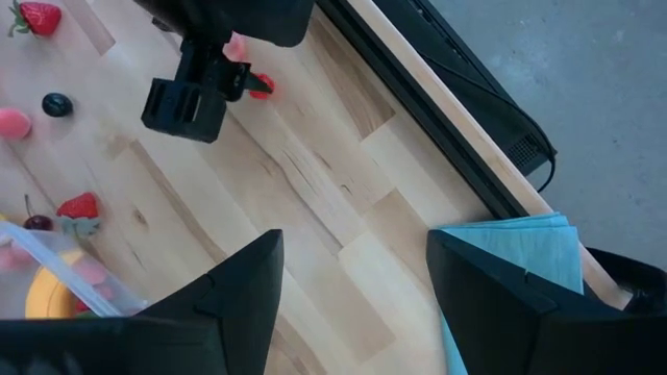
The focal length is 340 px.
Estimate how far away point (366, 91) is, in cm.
32.8
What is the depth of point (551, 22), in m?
1.147
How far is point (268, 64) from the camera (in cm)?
34.2
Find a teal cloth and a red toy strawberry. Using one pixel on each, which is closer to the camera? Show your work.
Teal cloth: pixel (534, 241), depth ≈ 28.2 cm
Red toy strawberry: pixel (77, 214), depth ≈ 33.4 cm
Compare the depths: 28.2 < 33.4
Answer: teal cloth
